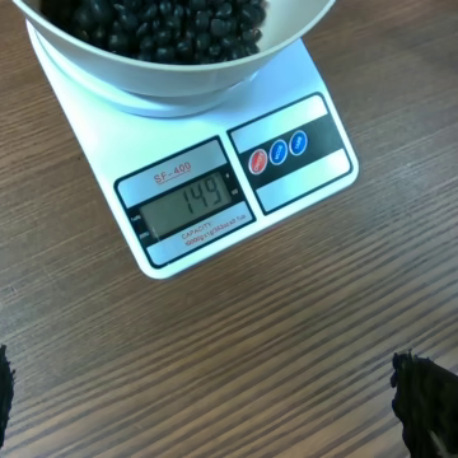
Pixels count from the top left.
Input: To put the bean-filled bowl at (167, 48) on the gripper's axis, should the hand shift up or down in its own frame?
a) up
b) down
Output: a
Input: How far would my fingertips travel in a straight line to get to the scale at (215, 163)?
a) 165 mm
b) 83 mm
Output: a
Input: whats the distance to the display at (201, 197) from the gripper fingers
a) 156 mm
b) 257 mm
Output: a
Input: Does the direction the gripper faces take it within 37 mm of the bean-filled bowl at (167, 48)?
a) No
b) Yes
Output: a
